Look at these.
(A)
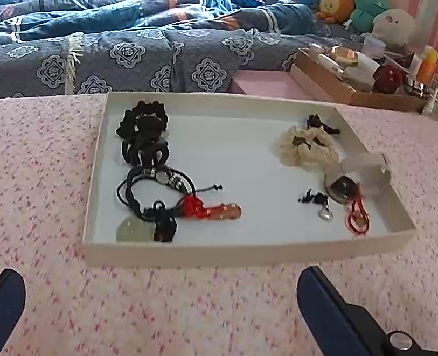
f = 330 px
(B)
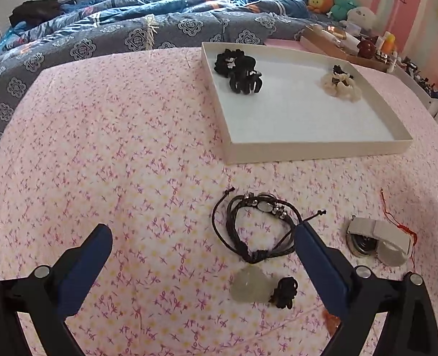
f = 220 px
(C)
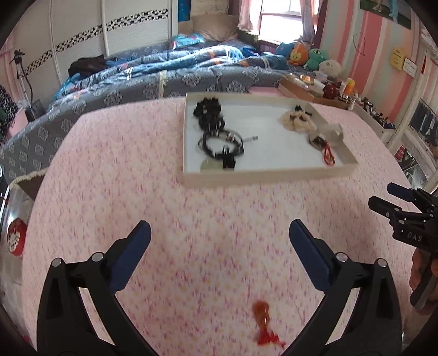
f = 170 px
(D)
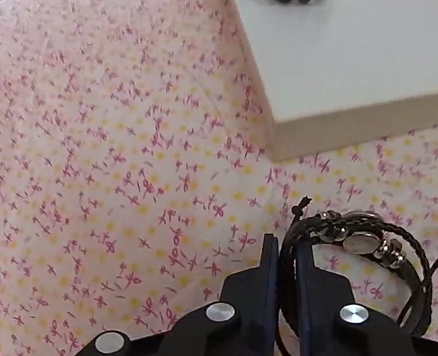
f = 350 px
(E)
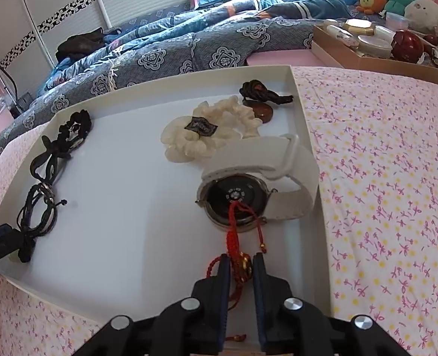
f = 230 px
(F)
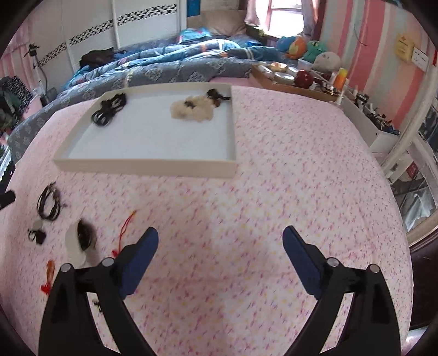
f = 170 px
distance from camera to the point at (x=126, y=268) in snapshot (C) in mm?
~69 millimeters
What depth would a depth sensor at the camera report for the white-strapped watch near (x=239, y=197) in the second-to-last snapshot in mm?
~143 millimeters
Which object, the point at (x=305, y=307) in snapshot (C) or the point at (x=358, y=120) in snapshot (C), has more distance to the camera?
the point at (x=358, y=120) in snapshot (C)
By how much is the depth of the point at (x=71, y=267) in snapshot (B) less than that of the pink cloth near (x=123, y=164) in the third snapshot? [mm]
183 millimeters
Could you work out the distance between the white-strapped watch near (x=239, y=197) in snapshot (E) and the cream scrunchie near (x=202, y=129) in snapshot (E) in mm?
~70 millimeters
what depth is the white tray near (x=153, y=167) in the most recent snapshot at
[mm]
~204 millimeters
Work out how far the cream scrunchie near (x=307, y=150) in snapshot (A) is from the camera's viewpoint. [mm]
~384 millimeters
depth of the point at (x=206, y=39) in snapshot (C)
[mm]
~1713 millimeters
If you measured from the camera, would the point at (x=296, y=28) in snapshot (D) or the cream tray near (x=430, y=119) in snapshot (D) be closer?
the cream tray near (x=430, y=119) in snapshot (D)
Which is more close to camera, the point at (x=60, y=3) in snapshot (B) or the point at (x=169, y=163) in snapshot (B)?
the point at (x=169, y=163) in snapshot (B)
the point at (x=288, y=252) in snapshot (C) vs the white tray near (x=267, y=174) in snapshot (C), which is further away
the white tray near (x=267, y=174) in snapshot (C)
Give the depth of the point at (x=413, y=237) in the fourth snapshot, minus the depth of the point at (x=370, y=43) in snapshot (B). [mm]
-384 millimeters
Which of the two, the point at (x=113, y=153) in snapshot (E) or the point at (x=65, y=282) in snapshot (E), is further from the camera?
the point at (x=113, y=153) in snapshot (E)
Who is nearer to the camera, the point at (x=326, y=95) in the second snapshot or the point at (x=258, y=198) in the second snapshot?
the point at (x=258, y=198) in the second snapshot
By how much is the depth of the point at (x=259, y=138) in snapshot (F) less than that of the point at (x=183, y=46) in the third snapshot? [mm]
1340 millimeters
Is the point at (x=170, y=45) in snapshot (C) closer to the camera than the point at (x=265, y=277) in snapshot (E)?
no
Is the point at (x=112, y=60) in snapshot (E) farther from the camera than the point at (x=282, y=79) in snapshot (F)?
yes
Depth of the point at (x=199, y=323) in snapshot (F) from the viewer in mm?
~120 millimeters
